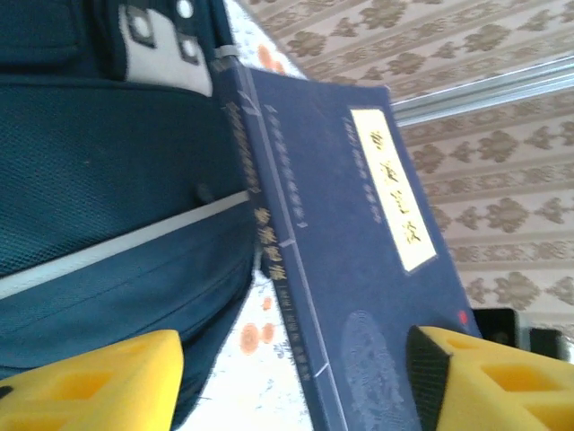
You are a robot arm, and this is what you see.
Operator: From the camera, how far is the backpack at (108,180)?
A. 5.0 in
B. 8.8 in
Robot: B
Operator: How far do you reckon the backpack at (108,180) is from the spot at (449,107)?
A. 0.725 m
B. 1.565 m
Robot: A
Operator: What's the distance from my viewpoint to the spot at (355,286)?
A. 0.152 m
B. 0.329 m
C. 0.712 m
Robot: A
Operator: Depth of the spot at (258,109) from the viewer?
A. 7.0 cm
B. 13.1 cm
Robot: B
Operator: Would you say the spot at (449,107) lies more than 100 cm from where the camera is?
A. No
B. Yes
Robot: A
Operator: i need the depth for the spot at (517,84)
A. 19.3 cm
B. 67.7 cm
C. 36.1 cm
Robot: B
